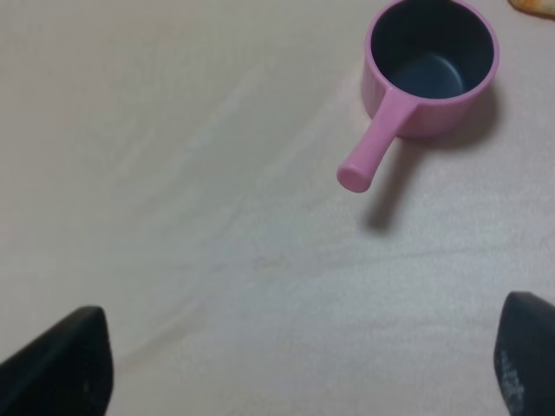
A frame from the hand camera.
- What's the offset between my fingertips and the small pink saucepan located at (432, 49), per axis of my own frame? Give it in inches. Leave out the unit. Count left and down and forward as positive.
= [-4.4, -1.2, 12.4]
